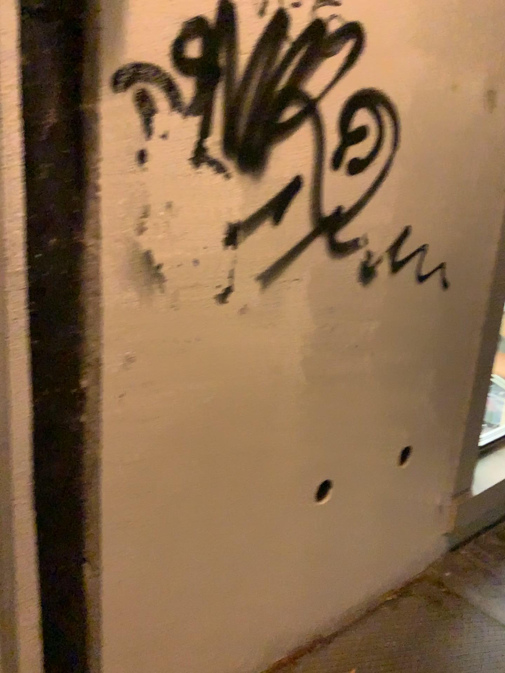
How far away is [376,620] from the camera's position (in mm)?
1803

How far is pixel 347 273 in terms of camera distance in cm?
139

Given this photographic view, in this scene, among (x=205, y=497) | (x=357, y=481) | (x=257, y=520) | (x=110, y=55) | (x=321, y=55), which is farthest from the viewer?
(x=357, y=481)

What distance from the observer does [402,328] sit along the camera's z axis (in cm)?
162

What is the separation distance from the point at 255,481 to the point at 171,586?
297 millimetres

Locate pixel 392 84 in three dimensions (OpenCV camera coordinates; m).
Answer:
(0.33, -0.58, 1.33)

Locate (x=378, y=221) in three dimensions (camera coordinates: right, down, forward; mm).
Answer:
(321, -273, 1418)

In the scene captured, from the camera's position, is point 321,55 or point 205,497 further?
point 205,497

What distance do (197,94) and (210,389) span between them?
58 centimetres

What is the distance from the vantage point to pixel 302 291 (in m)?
1.30

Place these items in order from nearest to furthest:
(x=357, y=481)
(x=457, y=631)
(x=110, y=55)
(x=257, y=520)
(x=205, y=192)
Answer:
(x=110, y=55), (x=205, y=192), (x=257, y=520), (x=357, y=481), (x=457, y=631)

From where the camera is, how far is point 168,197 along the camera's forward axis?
102 cm

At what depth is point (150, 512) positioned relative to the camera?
3.81 feet

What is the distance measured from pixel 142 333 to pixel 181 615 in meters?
0.69

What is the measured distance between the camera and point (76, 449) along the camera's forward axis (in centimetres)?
103

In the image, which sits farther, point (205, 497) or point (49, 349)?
point (205, 497)

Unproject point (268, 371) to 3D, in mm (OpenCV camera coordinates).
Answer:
(38, 95, 1288)

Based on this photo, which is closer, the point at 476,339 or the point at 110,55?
the point at 110,55

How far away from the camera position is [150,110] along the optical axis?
95 cm

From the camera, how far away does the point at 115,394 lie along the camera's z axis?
3.45 feet

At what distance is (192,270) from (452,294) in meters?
1.00

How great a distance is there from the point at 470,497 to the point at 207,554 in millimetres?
1313

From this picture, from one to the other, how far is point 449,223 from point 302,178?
25.0 inches
